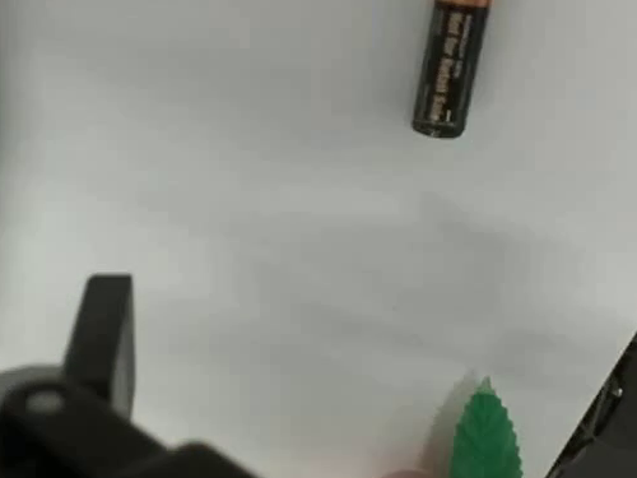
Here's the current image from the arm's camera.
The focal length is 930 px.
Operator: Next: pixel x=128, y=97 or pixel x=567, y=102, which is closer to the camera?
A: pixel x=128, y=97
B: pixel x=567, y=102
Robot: A
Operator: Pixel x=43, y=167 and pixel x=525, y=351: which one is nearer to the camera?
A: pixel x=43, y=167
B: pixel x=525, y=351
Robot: A
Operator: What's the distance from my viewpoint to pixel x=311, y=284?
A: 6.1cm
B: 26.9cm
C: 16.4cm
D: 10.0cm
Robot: B
